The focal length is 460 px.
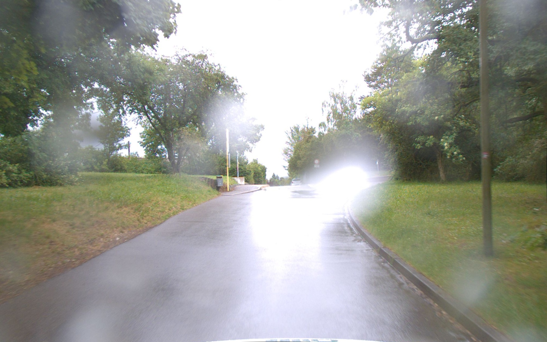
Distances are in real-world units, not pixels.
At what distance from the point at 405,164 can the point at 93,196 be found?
53.6 feet

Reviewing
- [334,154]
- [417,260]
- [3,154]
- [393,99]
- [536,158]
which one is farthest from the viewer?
[334,154]

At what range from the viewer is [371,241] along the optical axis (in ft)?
30.3

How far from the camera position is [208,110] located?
25218mm

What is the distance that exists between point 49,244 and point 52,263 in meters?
0.98

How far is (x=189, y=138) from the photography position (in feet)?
78.8

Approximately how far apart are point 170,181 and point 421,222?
13.6m

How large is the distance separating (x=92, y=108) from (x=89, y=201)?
12983 millimetres

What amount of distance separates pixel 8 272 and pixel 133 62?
1611 centimetres

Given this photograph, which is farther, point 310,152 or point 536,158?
point 310,152

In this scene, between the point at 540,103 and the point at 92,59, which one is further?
the point at 92,59

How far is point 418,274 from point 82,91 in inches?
819

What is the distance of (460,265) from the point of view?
6.10 m

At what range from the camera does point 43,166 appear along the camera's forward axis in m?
17.2

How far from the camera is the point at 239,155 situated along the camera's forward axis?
4469 centimetres

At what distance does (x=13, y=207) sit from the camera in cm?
992

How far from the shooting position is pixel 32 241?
7435mm

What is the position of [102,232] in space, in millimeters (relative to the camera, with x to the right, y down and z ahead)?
(-3540, 1227, 9285)

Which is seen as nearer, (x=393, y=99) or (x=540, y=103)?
(x=540, y=103)

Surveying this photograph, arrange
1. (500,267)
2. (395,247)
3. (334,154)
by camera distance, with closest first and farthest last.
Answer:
(500,267)
(395,247)
(334,154)

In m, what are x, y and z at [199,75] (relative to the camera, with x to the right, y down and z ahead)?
(-4.24, -4.74, 24.80)

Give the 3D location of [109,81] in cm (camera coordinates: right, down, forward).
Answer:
(-748, -367, 2047)

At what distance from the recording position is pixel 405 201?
1401 centimetres
